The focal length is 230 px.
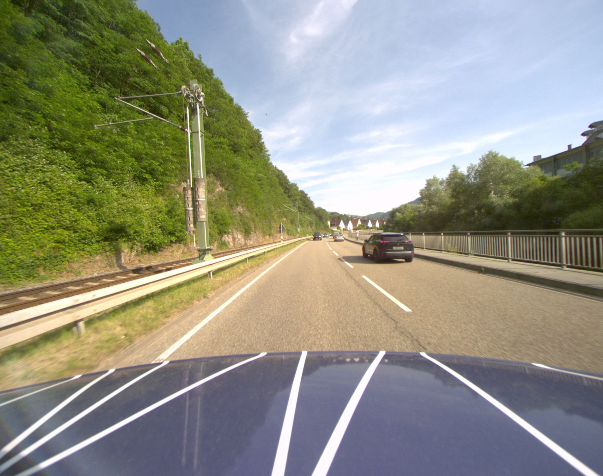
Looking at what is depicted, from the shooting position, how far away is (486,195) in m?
35.4

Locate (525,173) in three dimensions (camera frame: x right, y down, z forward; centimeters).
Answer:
(3057, -876, 3101)

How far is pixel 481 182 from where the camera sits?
33.9 m

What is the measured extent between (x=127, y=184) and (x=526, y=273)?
21.8m

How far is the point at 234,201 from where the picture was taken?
34.7 meters

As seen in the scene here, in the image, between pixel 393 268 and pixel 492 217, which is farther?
pixel 492 217

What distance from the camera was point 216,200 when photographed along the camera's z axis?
31.1 m

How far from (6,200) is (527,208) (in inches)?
1704

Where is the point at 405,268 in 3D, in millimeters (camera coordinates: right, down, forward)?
(4613, 1363, 10187)

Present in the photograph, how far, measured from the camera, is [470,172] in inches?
1527

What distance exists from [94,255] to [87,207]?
335cm

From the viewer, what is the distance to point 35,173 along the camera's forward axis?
39.1ft

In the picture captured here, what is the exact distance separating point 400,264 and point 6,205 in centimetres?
1703

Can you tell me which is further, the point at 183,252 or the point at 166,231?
the point at 183,252

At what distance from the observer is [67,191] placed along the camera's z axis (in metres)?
12.6

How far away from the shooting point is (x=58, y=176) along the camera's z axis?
12549mm

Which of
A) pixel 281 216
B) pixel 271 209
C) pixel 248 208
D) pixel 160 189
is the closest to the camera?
pixel 160 189

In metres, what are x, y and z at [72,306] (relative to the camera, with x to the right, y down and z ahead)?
(-6.03, 1.80, 6.16)

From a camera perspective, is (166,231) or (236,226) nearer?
(166,231)

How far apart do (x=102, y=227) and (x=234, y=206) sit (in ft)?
74.5

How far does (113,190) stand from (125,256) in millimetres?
4931

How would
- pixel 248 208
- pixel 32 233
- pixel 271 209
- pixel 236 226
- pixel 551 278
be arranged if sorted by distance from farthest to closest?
pixel 271 209, pixel 248 208, pixel 236 226, pixel 32 233, pixel 551 278

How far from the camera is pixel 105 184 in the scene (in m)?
14.6
